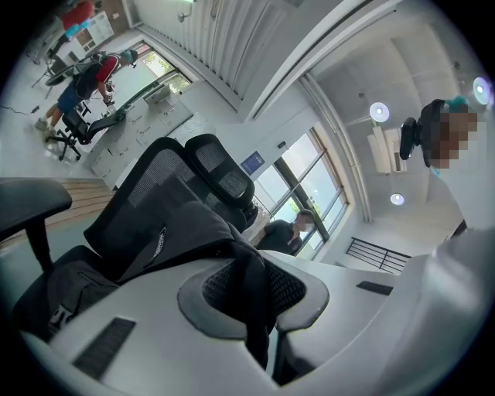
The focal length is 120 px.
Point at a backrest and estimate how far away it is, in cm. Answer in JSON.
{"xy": [205, 150], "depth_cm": 44.7}
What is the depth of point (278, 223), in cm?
131.8
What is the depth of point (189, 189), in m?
0.435
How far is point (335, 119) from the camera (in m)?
2.535
